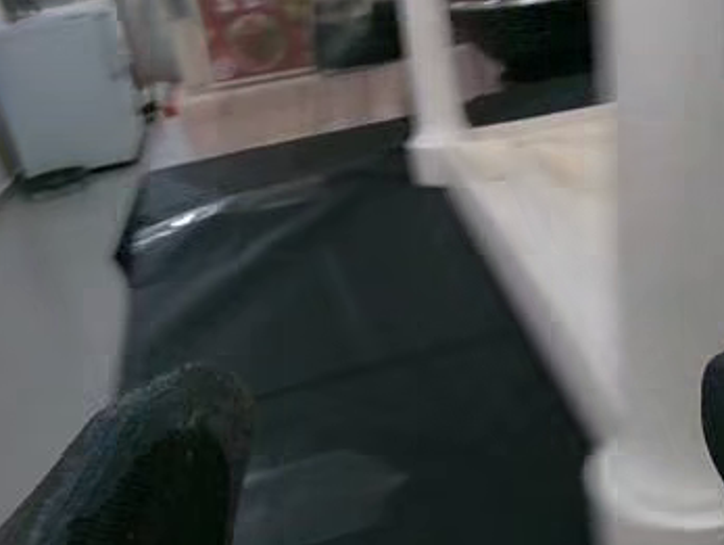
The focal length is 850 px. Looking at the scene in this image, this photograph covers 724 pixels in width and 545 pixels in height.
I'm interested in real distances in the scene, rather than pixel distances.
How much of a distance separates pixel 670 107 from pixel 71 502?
0.178 m

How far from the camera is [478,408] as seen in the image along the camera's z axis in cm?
35.9

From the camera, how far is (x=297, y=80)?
1.308m

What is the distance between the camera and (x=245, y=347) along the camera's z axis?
46.8 centimetres

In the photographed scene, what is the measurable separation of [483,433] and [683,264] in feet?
0.467

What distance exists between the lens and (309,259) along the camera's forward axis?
1.881ft

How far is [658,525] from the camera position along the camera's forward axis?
0.803 ft

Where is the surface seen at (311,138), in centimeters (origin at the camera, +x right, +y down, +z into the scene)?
(-5.0, -13.8, 89.5)

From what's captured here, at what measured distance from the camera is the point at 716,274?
0.741 feet

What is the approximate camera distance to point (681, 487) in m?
0.242

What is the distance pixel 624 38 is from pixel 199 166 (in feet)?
2.341

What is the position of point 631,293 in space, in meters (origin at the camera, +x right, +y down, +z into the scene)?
(0.074, 0.006, 0.230)

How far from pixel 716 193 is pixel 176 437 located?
178mm

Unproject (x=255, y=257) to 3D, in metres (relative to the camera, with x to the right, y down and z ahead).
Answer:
(-0.072, -0.010, 0.598)

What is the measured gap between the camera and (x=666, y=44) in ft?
0.656

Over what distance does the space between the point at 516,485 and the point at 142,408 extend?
245 mm

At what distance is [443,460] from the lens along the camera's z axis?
0.331m
